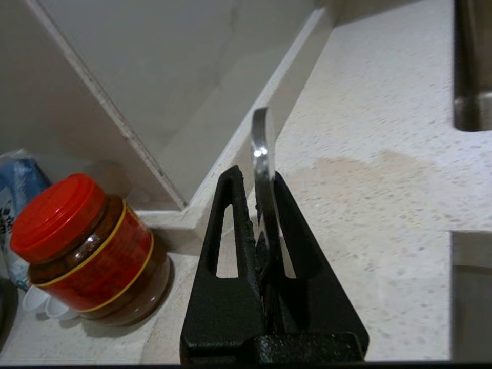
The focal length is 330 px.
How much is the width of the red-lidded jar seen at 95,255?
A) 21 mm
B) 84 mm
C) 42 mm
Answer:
B) 84 mm
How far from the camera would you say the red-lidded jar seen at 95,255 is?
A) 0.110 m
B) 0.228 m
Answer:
B) 0.228 m
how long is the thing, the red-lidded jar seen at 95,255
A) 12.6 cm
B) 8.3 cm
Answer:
A) 12.6 cm
